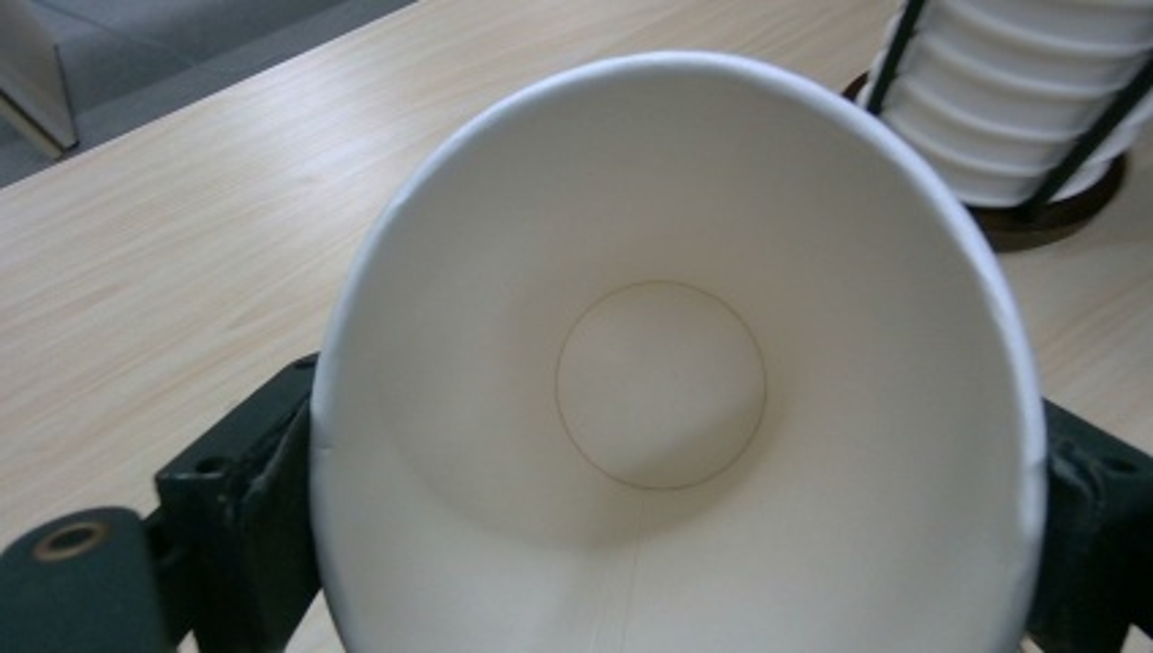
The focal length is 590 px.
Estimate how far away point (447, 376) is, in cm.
9.2
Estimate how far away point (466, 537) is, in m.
0.091
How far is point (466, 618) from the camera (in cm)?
8.3
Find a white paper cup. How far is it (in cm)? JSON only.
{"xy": [667, 395], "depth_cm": 12.2}
